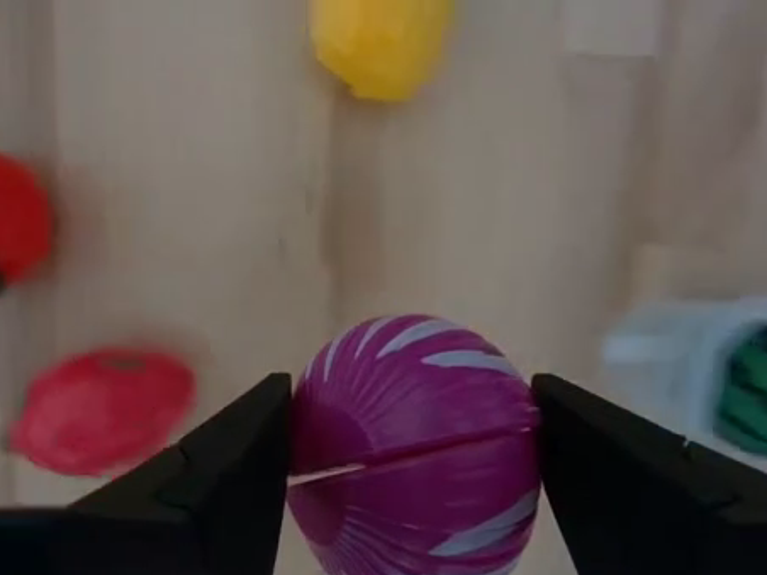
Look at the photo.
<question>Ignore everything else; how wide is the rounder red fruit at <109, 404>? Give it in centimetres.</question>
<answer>about 5.4 centimetres</answer>
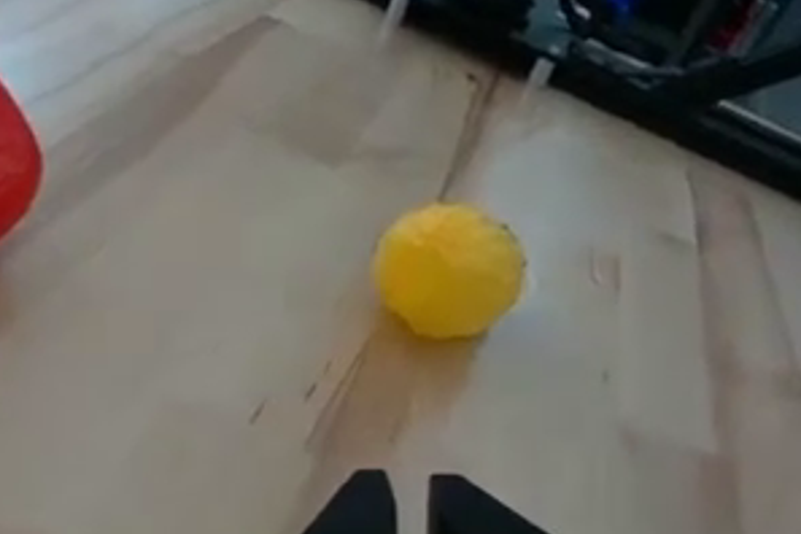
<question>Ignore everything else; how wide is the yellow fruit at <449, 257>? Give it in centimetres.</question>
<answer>about 4.6 centimetres</answer>
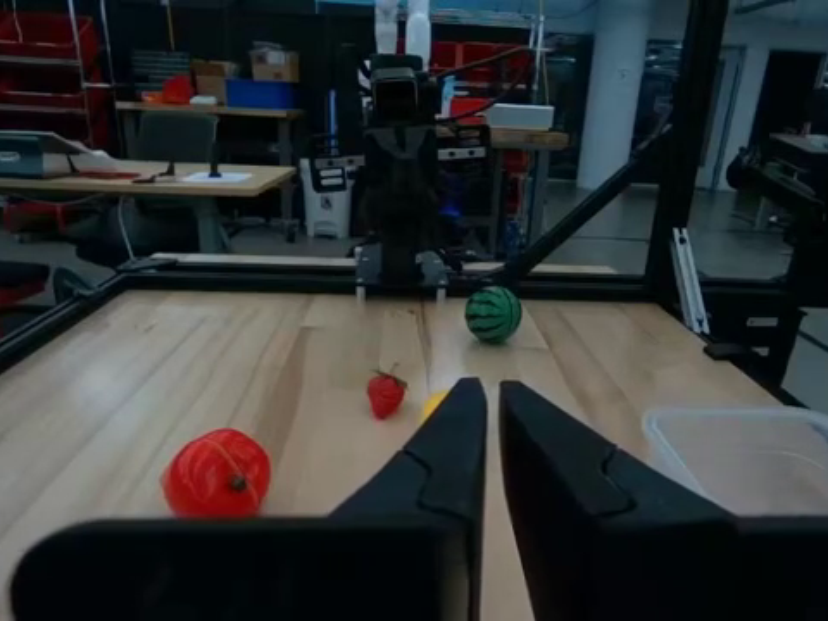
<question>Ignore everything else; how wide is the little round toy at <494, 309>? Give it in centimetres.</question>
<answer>about 6.0 centimetres</answer>
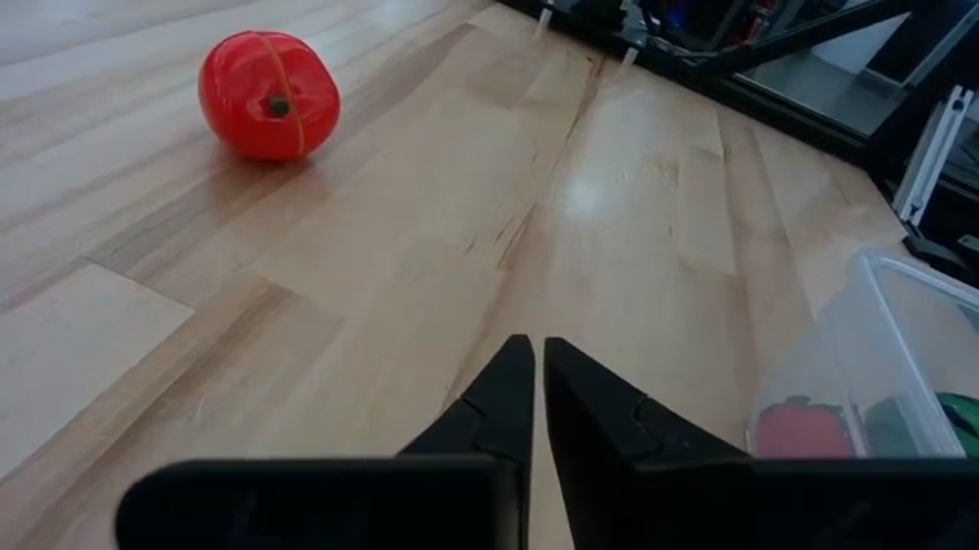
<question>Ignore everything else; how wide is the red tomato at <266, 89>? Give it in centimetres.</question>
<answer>about 5.7 centimetres</answer>
